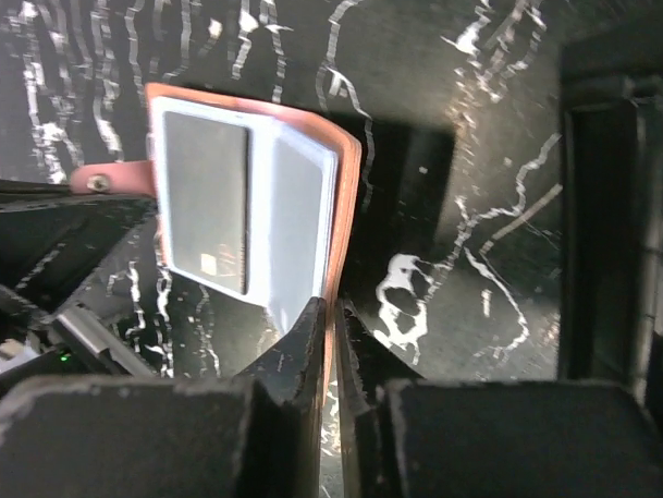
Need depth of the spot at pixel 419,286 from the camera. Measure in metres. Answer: 0.173 m.
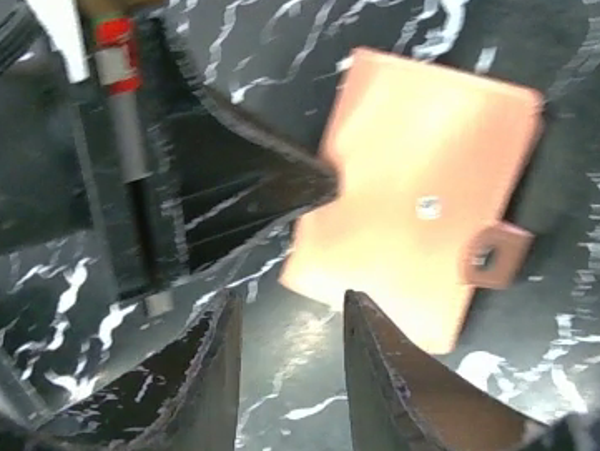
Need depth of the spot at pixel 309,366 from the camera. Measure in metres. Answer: 0.292 m.
